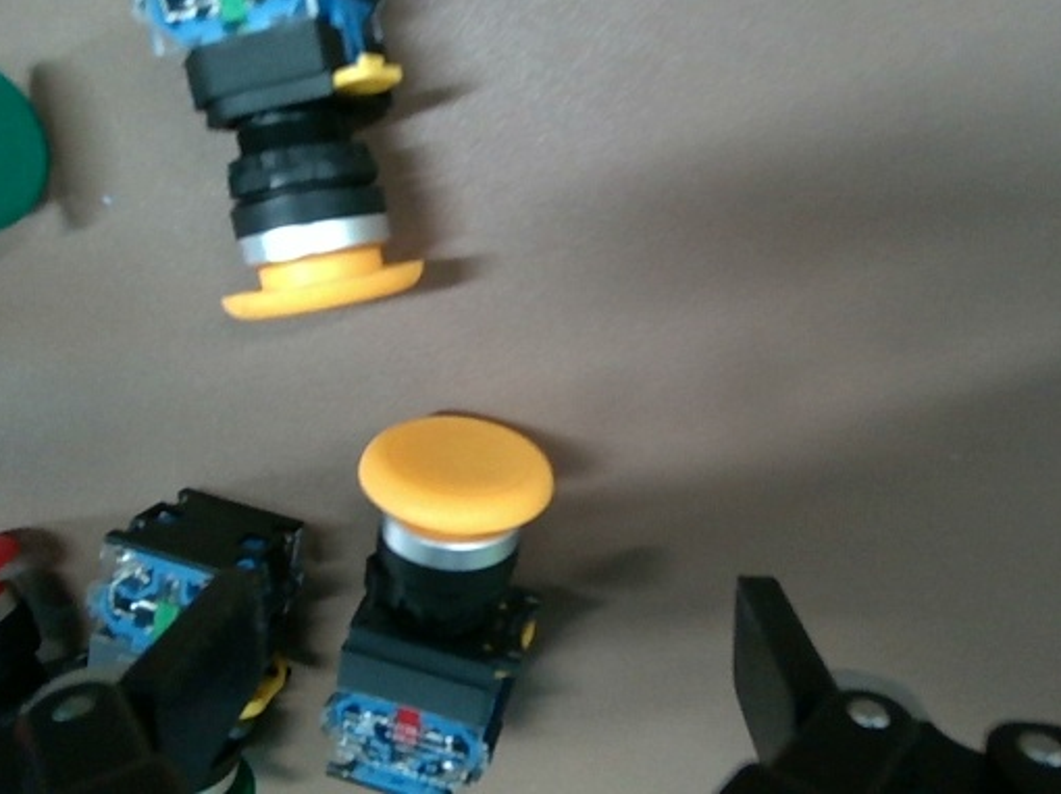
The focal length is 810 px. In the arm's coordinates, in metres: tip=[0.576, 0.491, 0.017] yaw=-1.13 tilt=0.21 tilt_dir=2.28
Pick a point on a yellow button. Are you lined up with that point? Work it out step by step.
Yellow button: pixel (454, 477)
Spot straight below the gripper: (505, 591)
Error right in the image ≈ -0.008 m
Error up in the image ≈ 0.027 m
Image right, in the arm's axes = (cos(yaw), sin(yaw)) = (cos(-1.13), sin(-1.13)) = (0.427, -0.904)
Image up, in the arm's axes = (-sin(yaw), cos(yaw)) = (0.904, 0.427)
Move = error right × image right + error up × image up = -0.008 × (0.427, -0.904) + 0.027 × (0.904, 0.427) = (0.021, 0.019) m
New position = tip + move = (0.576, 0.491) + (0.021, 0.019) = (0.597, 0.510) m
Length of the move = √(0.021² + 0.019²) = 0.028 m
Lined up (within 0.02 m)? 0.028 ≥ 0.02, so no
